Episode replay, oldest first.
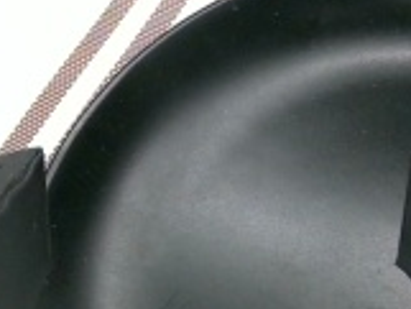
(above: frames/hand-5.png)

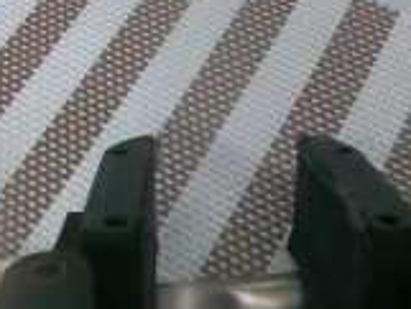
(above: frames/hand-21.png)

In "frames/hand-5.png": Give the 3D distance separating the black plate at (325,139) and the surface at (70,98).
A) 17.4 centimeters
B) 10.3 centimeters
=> B
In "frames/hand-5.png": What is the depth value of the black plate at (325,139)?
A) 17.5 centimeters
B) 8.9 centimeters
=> A
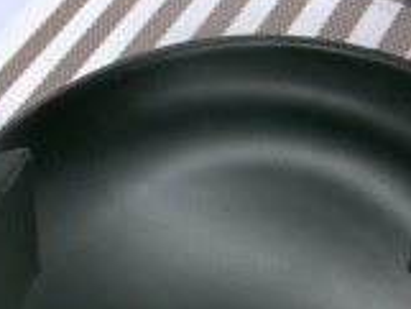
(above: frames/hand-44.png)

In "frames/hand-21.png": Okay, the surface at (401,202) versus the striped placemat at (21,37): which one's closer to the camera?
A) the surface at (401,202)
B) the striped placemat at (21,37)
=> A
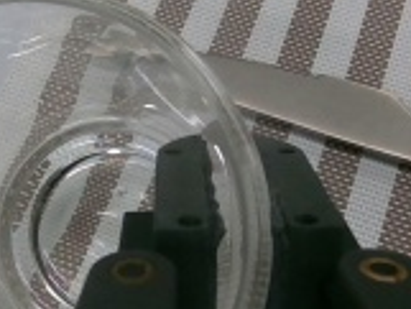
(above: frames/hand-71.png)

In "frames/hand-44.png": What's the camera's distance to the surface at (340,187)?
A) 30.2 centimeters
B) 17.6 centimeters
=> B
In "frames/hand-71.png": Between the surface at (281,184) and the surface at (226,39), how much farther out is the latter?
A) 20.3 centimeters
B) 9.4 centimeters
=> B
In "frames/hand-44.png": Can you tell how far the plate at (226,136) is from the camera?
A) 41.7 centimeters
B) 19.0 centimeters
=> B
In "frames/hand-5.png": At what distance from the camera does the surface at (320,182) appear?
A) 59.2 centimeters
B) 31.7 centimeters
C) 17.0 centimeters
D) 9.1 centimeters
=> C
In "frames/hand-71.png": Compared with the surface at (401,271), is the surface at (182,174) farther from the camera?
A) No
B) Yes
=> B
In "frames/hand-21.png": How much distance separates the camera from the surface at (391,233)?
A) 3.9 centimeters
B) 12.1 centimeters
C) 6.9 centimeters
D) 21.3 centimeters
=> C
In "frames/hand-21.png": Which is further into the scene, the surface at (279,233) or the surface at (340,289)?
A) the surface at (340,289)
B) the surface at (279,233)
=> B
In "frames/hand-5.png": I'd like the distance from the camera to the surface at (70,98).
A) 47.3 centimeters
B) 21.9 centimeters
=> B
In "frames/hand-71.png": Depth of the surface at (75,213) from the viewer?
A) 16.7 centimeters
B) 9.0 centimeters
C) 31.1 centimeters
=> A
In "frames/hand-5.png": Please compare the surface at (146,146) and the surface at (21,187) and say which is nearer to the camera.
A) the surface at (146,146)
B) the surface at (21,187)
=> B
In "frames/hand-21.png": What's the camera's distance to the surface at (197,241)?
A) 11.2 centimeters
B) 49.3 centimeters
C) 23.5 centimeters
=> A
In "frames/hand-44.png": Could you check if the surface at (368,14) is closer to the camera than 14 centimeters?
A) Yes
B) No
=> B
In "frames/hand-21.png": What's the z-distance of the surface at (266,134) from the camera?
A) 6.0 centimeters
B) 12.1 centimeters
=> B
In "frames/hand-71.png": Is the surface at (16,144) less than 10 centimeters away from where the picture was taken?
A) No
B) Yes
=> A
